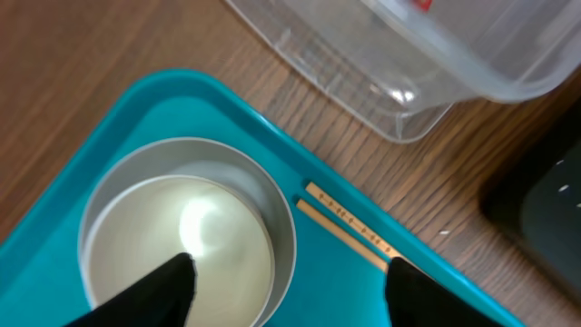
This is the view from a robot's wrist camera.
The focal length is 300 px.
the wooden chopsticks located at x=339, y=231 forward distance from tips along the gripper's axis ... 4in
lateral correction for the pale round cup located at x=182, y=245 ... left
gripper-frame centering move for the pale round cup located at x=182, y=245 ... left 3in; down 3in
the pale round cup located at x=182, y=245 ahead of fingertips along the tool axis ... 4in
